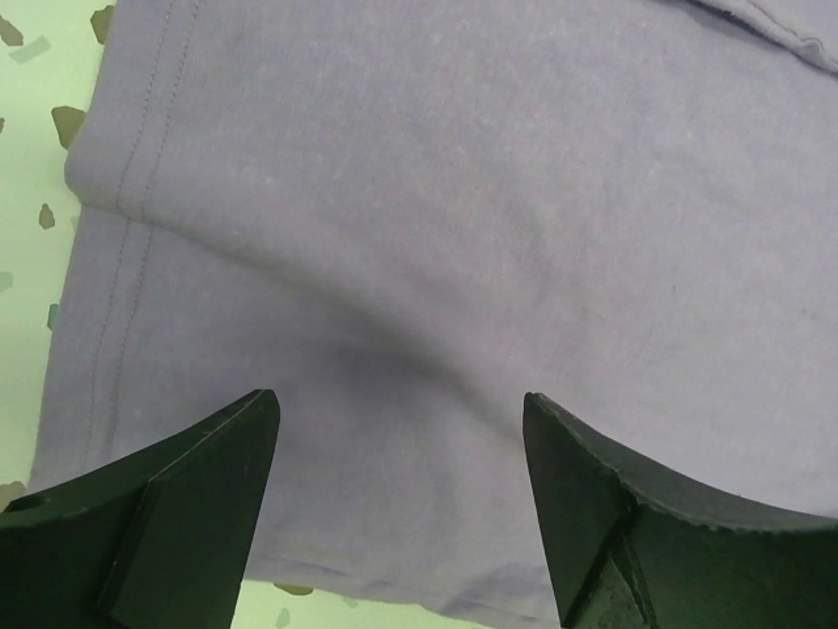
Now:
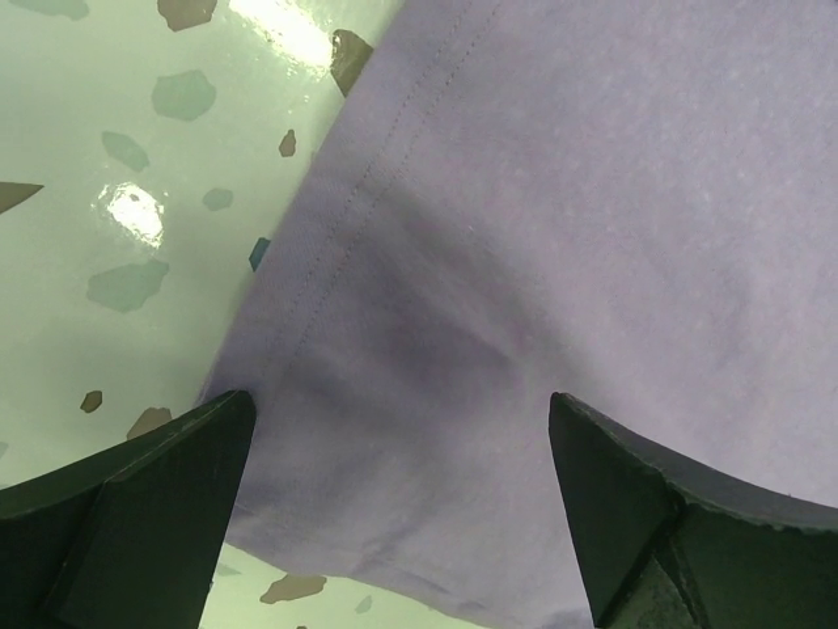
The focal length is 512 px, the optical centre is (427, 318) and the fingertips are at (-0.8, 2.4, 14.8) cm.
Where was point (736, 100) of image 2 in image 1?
[450, 59]
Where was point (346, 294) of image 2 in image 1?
[151, 309]
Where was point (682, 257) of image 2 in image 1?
[463, 210]
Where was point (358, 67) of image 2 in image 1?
[77, 128]
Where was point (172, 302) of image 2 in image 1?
out of view
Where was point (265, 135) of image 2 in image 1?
[21, 215]
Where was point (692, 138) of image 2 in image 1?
[421, 103]
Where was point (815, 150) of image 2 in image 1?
[548, 80]
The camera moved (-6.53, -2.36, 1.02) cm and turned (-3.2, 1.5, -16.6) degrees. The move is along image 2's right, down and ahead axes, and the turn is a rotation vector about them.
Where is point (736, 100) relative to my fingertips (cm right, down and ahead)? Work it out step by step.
In image 1: (450, 59)
Lens distortion: small
With the camera's turn undone = (450, 59) rotated by (3.2, -1.5, 16.6) degrees = (516, 39)
Shift in x = 516 − 736 = -220 px
Pixels from centre = 516 − 427 = 89 px
Depth = (focal length × move right − pixels from centre × move ahead) ÷ shift = (512 × (-6.53) − 89 × 1.02) ÷ (-220) = (-3343.36 − 90.78) ÷ (-220) = -3434.14 ÷ (-220) = 15.6 cm
Right of the camera ≈ 9.6 cm
Down from the camera ≈ -6.7 cm
From the fingertips = (right, down, depth) − fingertips = (9.6, -6.7, 15.6) − (-0.8, 2.4, 14.8) = (10.4, -9.1, 0.8) cm
Is that point where the fingertips would close? no
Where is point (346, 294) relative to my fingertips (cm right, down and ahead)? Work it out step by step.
In image 1: (151, 309)
Lens distortion: small
With the camera's turn undone = (151, 309) rotated by (3.2, -1.5, 16.6) degrees = (150, 198)
Shift in x = 150 − 346 = -196 px
Pixels from centre = 150 − 427 = -277 px
Depth = (focal length × move right − pixels from centre × move ahead) ÷ shift = (512 × (-6.53) − (-277) × 1.02) ÷ (-196) = (-3343.36 − (-282.54)) ÷ (-196) = -3060.82 ÷ (-196) = 15.6 cm
Right of the camera = (x − centre x) × depth ÷ focal length = (346 − 427) × 15.6 ÷ 512 = -2.5 cm
Down from the camera = (y − centre y) × depth ÷ focal length = (294 − 318) × 15.6 ÷ 512 = -0.7 cm
From the fingertips = (right, down, depth) − fingertips = (-2.5, -0.7, 15.6) − (-0.8, 2.4, 14.8) = (-1.7, -3.1, 0.8) cm
Is that point where the fingertips would close? no
